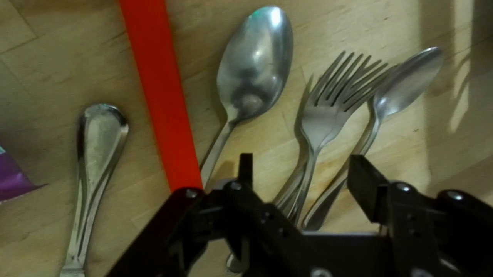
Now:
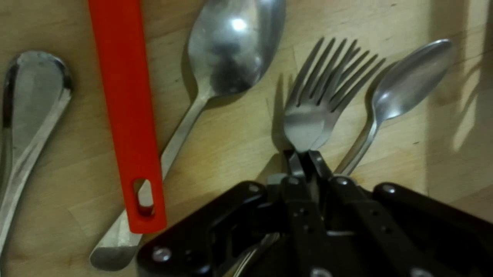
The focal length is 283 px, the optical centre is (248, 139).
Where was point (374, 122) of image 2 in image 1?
[376, 119]
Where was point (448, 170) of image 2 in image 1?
[447, 149]
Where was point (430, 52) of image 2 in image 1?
[421, 60]
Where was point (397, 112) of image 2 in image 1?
[396, 109]
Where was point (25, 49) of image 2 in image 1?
[88, 103]
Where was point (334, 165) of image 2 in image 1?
[345, 158]
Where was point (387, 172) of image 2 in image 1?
[392, 158]
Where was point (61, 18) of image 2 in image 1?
[113, 74]
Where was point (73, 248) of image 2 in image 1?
hidden
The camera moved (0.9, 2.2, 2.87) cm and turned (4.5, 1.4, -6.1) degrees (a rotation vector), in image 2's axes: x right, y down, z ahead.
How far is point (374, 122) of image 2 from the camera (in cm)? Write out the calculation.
In image 1: (376, 119)
Lens distortion: small
Corrected for the turn = (376, 119) rotated by (-4.5, -1.4, 6.1) degrees = (368, 154)
Disparity in y = 154 - 122 = 32 px
Pixels from centre = 154 - 139 = 15 px
Depth = (focal length * move down - pixels from centre * move ahead) / disparity = (283 * 2.2 - 15 * 2.87) / 32 = (622.6 - 43.05) / 32 = 579.55 / 32 = 18.1 cm
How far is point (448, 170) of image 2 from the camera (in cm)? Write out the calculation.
In image 1: (447, 149)
Lens distortion: small
Corrected for the turn = (447, 149) rotated by (-4.5, -1.4, 6.1) degrees = (435, 192)
Disparity in y = 192 - 170 = 22 px
Pixels from centre = 192 - 139 = 53 px
Depth = (focal length * move down - pixels from centre * move ahead) / disparity = (283 * 2.2 - 53 * 2.87) / 22 = (622.6 - 152.11) / 22 = 470.49 / 22 = 21.4 cm
